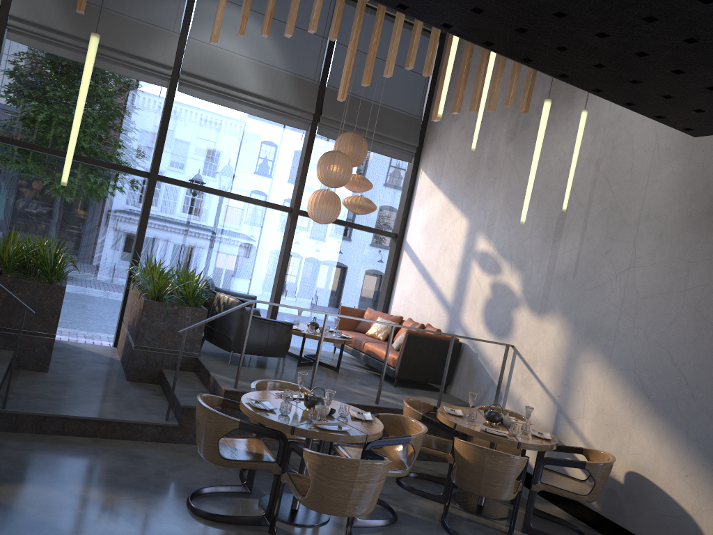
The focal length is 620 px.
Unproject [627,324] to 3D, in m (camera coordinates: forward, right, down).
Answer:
(5.77, 2.53, 0.53)

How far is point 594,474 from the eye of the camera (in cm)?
507

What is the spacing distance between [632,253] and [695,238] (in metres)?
0.65

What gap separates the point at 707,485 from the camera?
481cm

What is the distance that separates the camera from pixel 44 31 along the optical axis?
765 cm

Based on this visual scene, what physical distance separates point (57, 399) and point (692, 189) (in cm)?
592

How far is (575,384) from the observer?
6.19m

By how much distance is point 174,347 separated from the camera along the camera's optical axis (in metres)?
6.84

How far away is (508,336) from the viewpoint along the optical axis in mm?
7224

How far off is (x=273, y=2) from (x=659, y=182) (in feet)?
13.3

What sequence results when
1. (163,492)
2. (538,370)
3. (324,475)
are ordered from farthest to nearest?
1. (538,370)
2. (163,492)
3. (324,475)

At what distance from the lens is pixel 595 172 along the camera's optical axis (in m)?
6.49

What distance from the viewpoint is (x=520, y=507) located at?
19.1ft

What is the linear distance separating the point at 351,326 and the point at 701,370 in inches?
210

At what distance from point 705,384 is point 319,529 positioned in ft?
10.7

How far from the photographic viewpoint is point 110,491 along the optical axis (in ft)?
14.1

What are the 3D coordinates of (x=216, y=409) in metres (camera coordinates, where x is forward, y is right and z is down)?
(5.68, -1.28, 1.30)

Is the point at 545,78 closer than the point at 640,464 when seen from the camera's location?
No

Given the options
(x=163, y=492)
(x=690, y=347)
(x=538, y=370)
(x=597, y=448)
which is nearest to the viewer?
(x=163, y=492)

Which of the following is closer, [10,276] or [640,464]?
[640,464]

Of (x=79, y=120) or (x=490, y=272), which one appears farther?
(x=490, y=272)

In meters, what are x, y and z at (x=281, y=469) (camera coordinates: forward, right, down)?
(4.18, -0.51, 1.37)

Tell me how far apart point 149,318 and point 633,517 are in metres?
5.09
